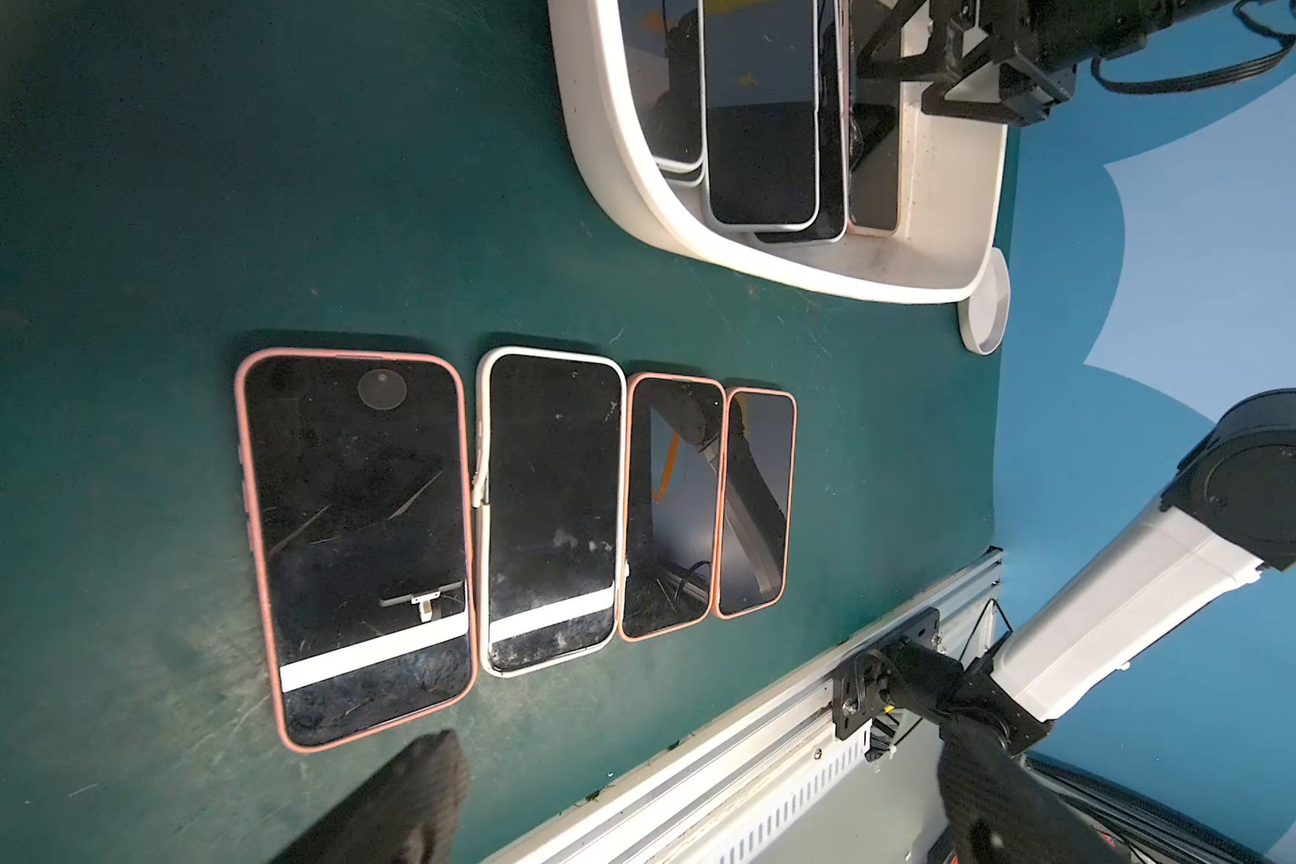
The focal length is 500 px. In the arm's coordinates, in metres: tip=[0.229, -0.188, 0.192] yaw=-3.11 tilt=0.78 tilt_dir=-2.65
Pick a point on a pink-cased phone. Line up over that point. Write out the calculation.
Pink-cased phone: at (274, 351)
Spot straight below the gripper: (448, 521)
Offset right in the image ≈ -0.053 m
Offset up in the image ≈ 0.071 m
Image right, in the arm's axes = (cos(yaw), sin(yaw)) = (cos(-3.11), sin(-3.11)) = (-1.000, -0.032)
Image up, in the arm's axes = (-sin(yaw), cos(yaw)) = (0.032, -1.000)
Move = offset right · image right + offset up · image up = -0.053 · (-1.000, -0.032) + 0.071 · (0.032, -1.000) = (0.055, -0.069) m
Goal = tip + move = (0.229, -0.188) + (0.055, -0.069) = (0.284, -0.257) m
Distance to move = √(0.055² + (-0.069)²) = 0.088 m
Lined up to begin with (within 0.02 m)? 0.088 ≥ 0.02, so no
